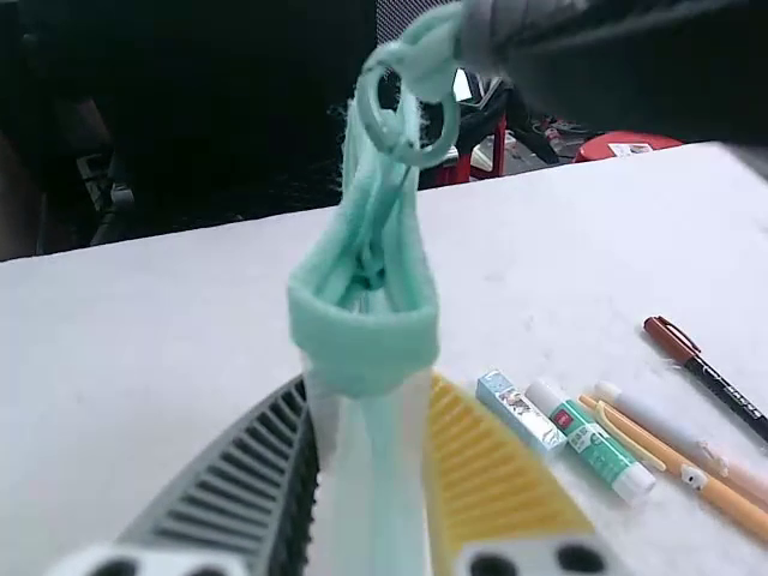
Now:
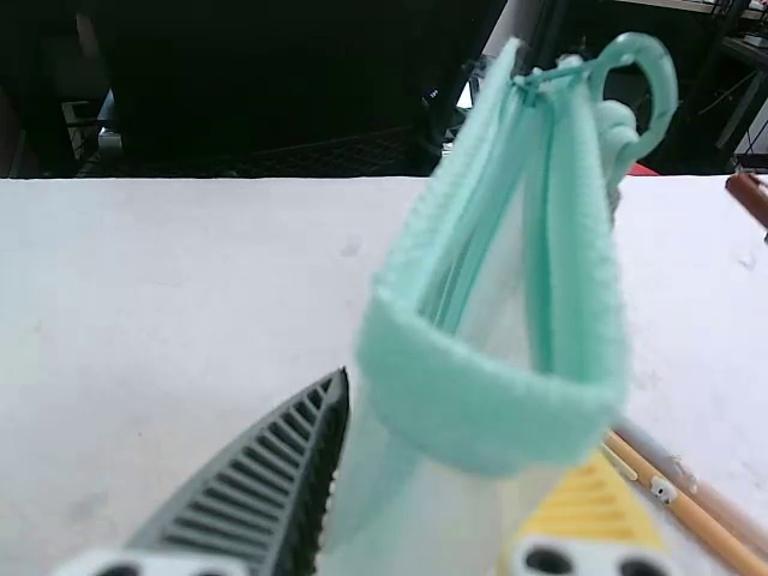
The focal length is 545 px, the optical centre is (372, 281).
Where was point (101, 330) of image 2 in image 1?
[131, 390]
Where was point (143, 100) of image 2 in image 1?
[149, 154]
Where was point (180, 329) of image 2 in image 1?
[204, 378]
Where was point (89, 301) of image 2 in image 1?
[117, 364]
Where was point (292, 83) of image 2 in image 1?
[287, 115]
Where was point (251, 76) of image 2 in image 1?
[247, 115]
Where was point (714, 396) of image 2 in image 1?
[738, 373]
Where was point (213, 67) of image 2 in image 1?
[210, 113]
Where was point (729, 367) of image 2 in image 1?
[750, 341]
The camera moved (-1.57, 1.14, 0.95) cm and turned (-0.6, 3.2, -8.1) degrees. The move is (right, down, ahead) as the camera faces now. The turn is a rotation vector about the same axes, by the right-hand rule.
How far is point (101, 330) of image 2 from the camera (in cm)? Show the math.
Match in image 1: (131, 390)
Lens distortion: small
Corrected for the turn = (131, 390) rotated by (0.6, -3.2, 8.1) degrees = (81, 349)
Disparity in x = 81 - 101 = -20 px
Pixels from centre = 81 - 372 = -291 px
Depth = (focal length × move right - pixels from centre × move ahead) / disparity = (545 × (-1.57) - (-291) × 0.95) / (-20) = (-855.65 - (-276.45)) / (-20) = -579.2 / (-20) = 29.0 cm
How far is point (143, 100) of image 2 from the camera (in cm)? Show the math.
Match in image 1: (149, 154)
Lens distortion: small
Corrected for the turn = (149, 154) rotated by (0.6, -3.2, 8.1) degrees = (133, 112)
Disparity in y = 112 - 100 = 12 px
Pixels from centre = 112 - 281 = -169 px
Depth = (focal length × move down - pixels from centre × move ahead) / disparity = (545 × 1.14 - (-169) × 0.95) / 12 = (621.3 - (-160.55)) / 12 = 781.85 / 12 = 65.2 cm
